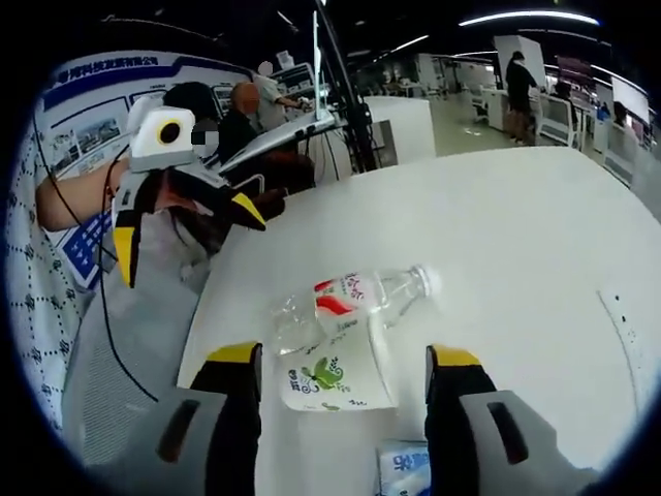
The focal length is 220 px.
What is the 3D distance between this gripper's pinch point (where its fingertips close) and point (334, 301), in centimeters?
5.5

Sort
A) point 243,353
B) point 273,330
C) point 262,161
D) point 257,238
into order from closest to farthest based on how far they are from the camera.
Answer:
point 243,353 → point 273,330 → point 257,238 → point 262,161

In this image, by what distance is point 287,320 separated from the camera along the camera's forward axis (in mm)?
244

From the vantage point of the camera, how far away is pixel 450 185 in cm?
35.8

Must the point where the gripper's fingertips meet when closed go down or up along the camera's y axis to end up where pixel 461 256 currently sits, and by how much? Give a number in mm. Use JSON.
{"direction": "up", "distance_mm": 48}

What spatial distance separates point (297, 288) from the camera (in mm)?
278

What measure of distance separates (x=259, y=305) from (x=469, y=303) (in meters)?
0.256

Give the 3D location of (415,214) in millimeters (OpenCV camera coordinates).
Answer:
(118, -57, 323)

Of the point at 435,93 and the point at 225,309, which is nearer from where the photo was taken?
the point at 225,309

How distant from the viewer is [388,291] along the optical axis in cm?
18.0

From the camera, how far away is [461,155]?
1.471ft

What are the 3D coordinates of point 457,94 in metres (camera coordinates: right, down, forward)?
(2.587, -3.469, 3.365)

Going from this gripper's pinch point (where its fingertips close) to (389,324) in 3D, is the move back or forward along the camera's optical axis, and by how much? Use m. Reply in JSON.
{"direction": "forward", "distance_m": 0.073}

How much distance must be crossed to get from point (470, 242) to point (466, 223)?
4.0 centimetres

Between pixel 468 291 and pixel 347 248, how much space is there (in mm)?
172

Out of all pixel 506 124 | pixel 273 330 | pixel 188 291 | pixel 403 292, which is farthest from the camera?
pixel 506 124

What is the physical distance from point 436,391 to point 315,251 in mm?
271

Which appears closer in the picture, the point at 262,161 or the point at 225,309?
the point at 225,309

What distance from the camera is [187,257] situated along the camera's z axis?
0.502 meters

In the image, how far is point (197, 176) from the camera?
189mm

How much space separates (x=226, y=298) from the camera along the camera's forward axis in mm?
301

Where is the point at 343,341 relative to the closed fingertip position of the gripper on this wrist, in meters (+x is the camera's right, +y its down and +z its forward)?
(-0.009, 0.007, 0.013)

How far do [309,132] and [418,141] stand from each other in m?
1.650

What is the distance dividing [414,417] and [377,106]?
195.9 cm

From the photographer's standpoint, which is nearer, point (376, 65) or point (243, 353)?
point (243, 353)

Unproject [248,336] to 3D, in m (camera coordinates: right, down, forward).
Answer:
(-0.114, 0.106, 0.239)

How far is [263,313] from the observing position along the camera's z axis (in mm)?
261
